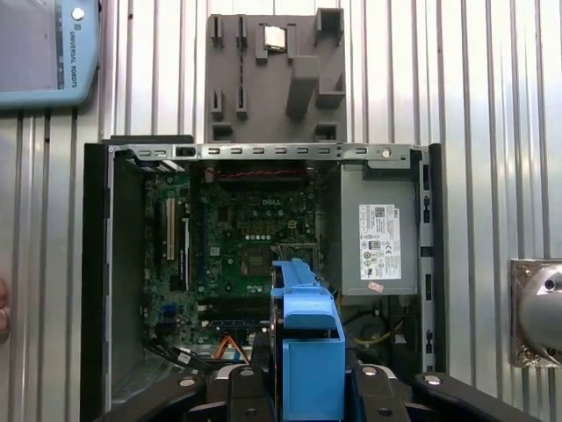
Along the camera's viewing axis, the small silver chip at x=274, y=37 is 51.5 centimeters out.
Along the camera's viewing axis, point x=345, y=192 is 36.3 centimeters out.
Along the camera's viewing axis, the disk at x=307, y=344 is 12.0 centimeters out.
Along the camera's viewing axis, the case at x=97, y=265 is 33.9 centimeters out.
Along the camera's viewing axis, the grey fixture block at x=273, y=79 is 52.1 centimeters out.
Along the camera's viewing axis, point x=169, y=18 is 53.1 centimeters out.
